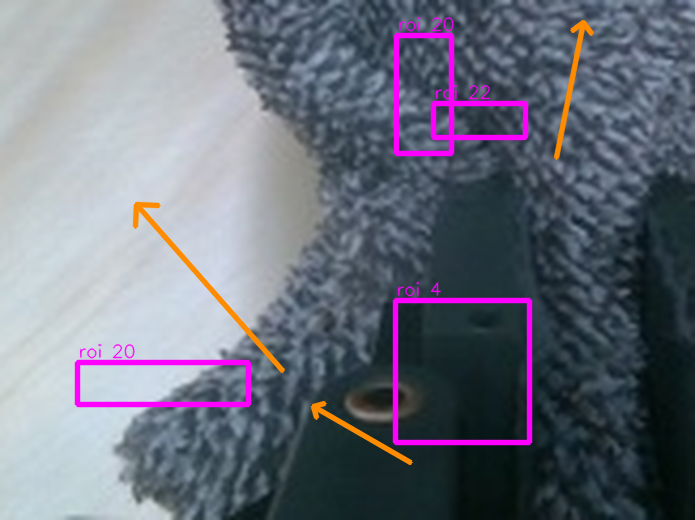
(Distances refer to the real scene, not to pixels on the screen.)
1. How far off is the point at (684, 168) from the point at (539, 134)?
Roughly 15 mm
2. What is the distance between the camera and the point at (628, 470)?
Roughly 79 mm
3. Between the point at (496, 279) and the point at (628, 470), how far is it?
Roughly 21 mm
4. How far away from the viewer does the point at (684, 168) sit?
Roughly 87 mm
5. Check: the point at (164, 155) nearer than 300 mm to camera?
Yes
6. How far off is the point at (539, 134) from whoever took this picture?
Roughly 85 mm
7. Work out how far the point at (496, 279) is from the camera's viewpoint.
Roughly 74 mm
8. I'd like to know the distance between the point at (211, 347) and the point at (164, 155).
Roughly 34 mm
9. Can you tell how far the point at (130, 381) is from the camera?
Roughly 145 mm
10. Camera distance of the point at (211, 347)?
Roughly 148 mm
